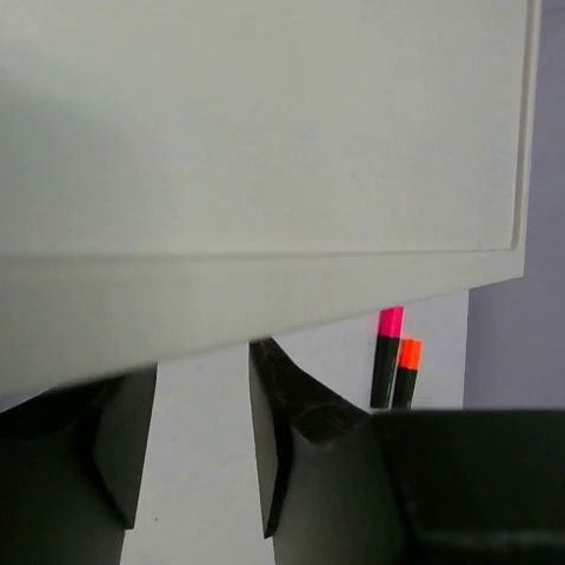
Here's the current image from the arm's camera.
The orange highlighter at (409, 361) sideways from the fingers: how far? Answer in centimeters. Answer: 21.1 cm to the right
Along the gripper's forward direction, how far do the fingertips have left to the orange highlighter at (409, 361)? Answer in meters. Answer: 0.174 m
